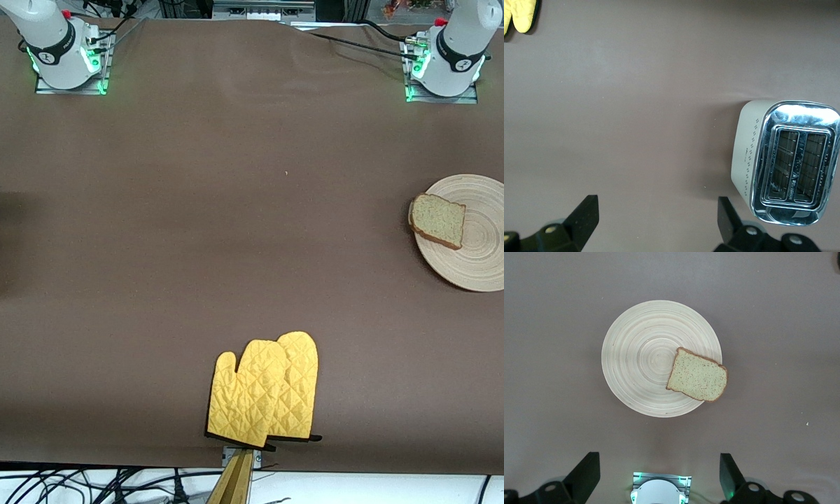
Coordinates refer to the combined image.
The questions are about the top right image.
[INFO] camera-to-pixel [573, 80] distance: 55.6 cm.
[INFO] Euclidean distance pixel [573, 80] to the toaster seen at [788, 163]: 56.5 cm.
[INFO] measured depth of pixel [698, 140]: 56.8 cm.
